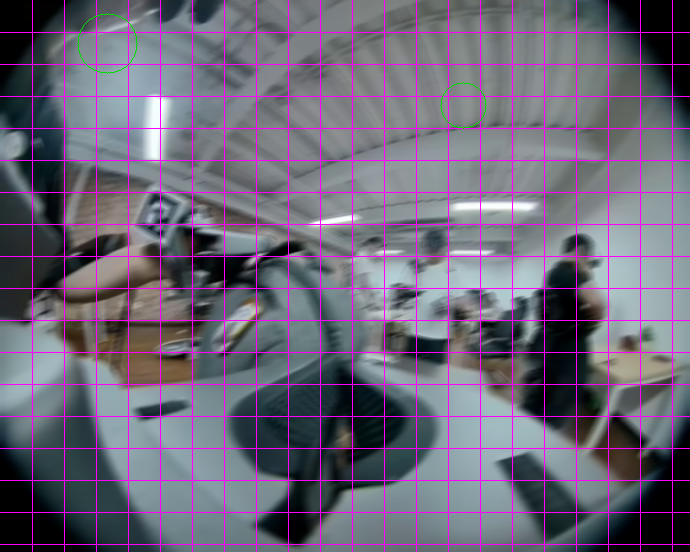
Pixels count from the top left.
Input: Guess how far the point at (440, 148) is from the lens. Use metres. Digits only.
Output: 1.52
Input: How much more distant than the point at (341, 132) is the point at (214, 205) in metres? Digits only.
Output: 1.00
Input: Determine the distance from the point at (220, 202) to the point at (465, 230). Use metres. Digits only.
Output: 5.99
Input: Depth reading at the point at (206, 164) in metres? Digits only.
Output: 1.84
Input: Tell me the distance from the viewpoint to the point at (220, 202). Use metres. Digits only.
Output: 2.72
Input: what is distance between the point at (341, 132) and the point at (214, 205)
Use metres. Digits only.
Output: 2.81
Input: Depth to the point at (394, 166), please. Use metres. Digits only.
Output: 1.94
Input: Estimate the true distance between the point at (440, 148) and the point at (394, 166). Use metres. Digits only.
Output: 0.62
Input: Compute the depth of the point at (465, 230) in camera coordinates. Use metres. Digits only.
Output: 4.07
